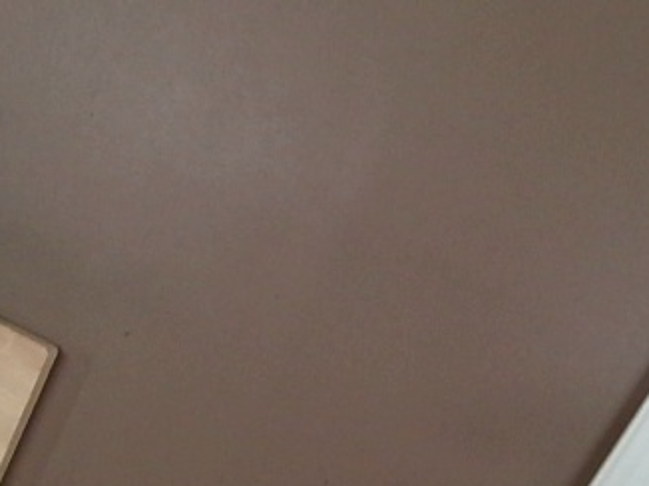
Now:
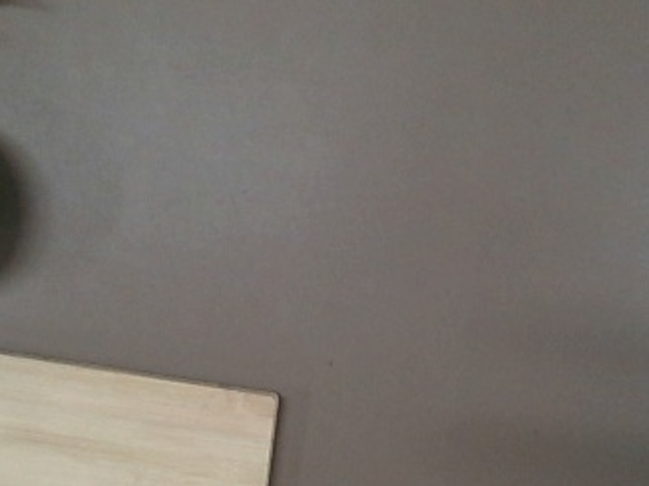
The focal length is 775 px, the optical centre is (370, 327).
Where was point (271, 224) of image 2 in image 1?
[110, 159]
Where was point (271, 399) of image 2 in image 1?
[46, 350]
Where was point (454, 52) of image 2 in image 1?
[366, 39]
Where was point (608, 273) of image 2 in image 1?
[458, 334]
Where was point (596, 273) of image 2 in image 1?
[445, 329]
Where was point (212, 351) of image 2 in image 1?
[1, 277]
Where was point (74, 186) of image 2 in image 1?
out of view
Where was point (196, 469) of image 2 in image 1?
out of view
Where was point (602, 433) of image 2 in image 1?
out of view
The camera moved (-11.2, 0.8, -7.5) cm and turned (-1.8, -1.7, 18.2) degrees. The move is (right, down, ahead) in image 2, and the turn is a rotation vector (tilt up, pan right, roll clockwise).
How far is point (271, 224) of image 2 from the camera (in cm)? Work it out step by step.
Same point in image 1: (110, 159)
Lens distortion: small
Without the rotation = (110, 159) rotated by (1.8, 1.7, -18.2) degrees = (91, 222)
Shift in x = 91 - 271 = -180 px
Pixels from centre = 91 - 370 = -279 px
Depth = (focal length * move right - pixels from centre * move ahead) / shift = (775 * (-11.2) - (-279) * (-7.5)) / (-180) = (-8680 - 2092.5) / (-180) = -10772.5 / (-180) = 59.8 cm
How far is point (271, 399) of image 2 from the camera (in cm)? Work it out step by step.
Same point in image 1: (46, 350)
Lens distortion: small
Without the rotation = (46, 350) rotated by (1.8, 1.7, -18.2) degrees = (92, 421)
Shift in x = 92 - 271 = -179 px
Pixels from centre = 92 - 370 = -278 px
Depth = (focal length * move right - pixels from centre * move ahead) / shift = (775 * (-11.2) - (-278) * (-7.5)) / (-179) = (-8680 - 2085) / (-179) = -10765 / (-179) = 60.1 cm
